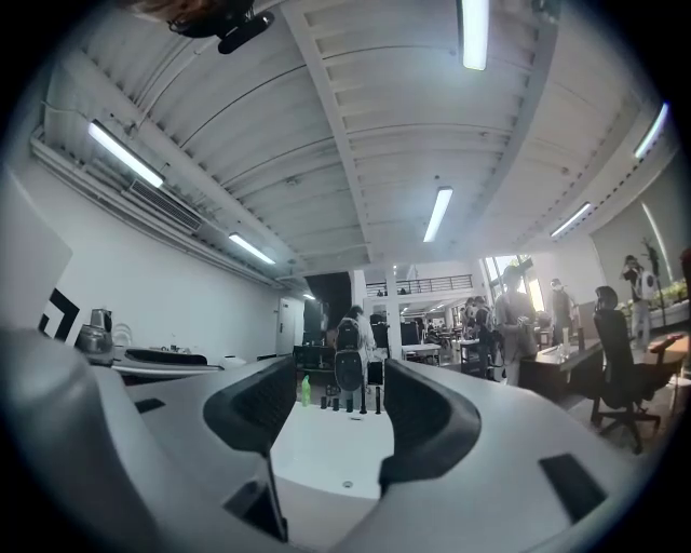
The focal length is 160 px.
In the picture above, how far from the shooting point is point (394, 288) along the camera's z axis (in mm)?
3554

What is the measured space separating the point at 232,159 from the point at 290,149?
72.0cm

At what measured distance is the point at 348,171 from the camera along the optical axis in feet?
5.256

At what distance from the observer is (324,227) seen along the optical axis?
2755 mm

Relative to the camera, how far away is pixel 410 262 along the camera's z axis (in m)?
3.679

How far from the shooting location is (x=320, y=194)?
2.089m

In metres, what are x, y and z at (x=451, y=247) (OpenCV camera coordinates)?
(2.525, -0.707, 3.412)

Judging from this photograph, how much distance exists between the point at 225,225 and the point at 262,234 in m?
0.707

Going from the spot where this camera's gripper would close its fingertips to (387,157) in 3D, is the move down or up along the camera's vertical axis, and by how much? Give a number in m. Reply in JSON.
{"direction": "up", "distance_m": 1.424}

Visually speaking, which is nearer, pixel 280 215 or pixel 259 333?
pixel 280 215

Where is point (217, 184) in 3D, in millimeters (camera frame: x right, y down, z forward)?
(-1668, -1230, 1639)

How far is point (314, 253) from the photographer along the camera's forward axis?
3.591 meters

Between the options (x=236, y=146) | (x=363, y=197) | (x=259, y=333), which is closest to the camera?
(x=236, y=146)

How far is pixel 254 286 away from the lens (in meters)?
4.222

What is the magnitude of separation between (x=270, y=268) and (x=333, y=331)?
90.85 inches

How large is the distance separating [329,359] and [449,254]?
11.906 feet

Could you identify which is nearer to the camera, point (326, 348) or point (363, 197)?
point (363, 197)

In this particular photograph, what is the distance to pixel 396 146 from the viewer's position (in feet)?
4.712

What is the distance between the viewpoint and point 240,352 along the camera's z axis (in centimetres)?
345.1

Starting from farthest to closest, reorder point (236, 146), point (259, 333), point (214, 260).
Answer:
point (259, 333) > point (214, 260) > point (236, 146)

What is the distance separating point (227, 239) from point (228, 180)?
148.4 cm

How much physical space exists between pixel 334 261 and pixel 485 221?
11.277 feet

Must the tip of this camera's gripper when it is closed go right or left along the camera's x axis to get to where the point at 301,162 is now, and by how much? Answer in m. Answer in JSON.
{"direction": "left", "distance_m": 0.484}

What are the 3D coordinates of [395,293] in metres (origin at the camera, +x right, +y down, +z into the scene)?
(1.129, 0.343, 3.513)

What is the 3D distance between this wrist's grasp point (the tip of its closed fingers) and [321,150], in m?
1.999

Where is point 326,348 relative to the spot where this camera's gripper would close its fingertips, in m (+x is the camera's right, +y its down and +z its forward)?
(-0.363, 1.383, 3.043)
